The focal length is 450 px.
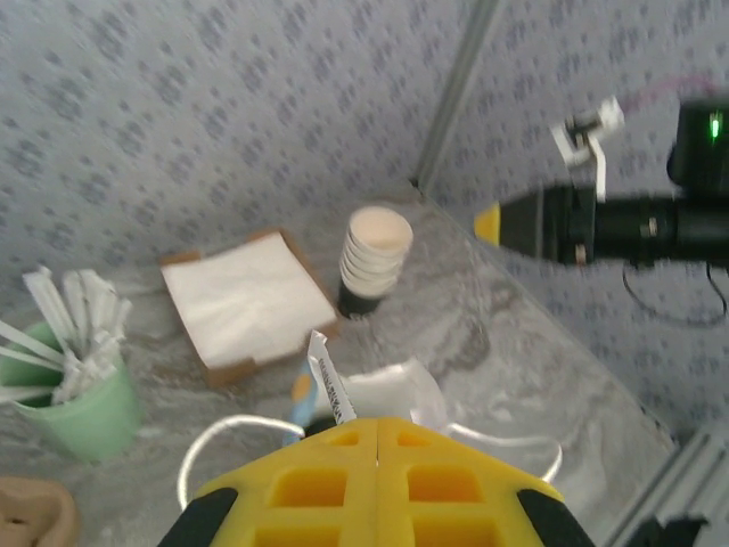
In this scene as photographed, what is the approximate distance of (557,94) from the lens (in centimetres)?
75.0

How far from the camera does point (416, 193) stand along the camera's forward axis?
100.8 centimetres

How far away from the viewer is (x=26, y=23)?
1.419 ft

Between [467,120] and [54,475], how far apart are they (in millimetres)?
888

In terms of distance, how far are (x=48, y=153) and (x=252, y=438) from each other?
0.432 m

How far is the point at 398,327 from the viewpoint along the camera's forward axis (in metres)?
0.759

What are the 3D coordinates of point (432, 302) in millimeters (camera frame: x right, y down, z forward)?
(112, 51, 810)

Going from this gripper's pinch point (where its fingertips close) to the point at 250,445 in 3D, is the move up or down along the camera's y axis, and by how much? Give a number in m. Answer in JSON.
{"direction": "down", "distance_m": 0.190}

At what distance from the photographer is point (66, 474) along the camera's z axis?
0.520 meters

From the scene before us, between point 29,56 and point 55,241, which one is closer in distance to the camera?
point 29,56

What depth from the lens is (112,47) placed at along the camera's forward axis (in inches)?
19.31

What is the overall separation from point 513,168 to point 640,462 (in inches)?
21.72

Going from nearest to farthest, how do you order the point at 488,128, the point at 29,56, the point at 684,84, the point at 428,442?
1. the point at 428,442
2. the point at 29,56
3. the point at 684,84
4. the point at 488,128

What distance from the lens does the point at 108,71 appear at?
0.506 m

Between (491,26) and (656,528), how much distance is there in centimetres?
83.2

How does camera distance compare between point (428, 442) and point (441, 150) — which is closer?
point (428, 442)

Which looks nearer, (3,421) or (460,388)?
(3,421)

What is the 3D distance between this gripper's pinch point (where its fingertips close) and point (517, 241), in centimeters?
30.4

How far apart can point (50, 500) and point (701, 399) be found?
91.6cm

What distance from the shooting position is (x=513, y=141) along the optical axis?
851 mm

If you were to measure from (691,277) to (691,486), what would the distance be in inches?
12.64

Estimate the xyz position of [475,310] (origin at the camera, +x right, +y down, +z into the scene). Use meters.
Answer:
(0.193, 0.066, 0.819)

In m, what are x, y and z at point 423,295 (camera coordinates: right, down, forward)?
(0.096, 0.039, 0.815)

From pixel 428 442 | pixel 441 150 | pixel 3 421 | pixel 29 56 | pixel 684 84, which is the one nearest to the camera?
pixel 428 442

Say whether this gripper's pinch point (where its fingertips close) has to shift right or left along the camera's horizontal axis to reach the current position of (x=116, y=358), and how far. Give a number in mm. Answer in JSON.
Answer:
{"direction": "left", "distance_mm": 269}

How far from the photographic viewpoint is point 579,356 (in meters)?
0.803

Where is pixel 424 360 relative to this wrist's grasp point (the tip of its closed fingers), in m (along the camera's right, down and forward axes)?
(0.087, 0.105, 0.635)
